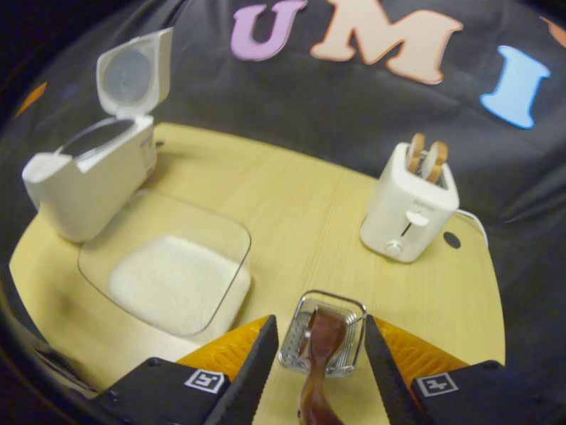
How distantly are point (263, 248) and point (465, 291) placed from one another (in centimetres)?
42.0

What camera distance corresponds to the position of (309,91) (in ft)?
1.907

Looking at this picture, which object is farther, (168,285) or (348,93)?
(348,93)

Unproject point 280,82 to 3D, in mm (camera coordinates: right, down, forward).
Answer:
(-31, -433, 580)

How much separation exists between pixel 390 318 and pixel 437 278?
0.510 ft

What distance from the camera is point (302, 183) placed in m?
0.567

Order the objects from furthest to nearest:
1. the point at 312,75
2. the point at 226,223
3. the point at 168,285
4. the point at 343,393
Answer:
the point at 312,75 → the point at 226,223 → the point at 168,285 → the point at 343,393

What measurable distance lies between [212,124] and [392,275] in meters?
0.785

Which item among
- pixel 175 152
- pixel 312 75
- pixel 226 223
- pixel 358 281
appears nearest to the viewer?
pixel 358 281

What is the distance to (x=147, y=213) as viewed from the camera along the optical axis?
1.379ft

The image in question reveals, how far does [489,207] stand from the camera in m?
0.486

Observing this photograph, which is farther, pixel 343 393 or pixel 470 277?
pixel 470 277

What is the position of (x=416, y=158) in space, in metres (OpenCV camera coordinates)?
(0.224, -0.112, 0.339)

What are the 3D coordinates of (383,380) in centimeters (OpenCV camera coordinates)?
(4.2, 9.0, 7.2)

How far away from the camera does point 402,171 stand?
32.7 centimetres

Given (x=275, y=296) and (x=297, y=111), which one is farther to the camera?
(x=297, y=111)

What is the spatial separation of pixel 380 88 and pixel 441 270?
542mm

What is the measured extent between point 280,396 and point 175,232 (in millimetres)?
342

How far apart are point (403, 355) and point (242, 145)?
729 millimetres

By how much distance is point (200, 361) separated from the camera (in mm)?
84

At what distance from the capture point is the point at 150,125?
16.48 inches

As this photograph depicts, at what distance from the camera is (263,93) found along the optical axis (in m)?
0.620

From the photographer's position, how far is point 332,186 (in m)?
0.572
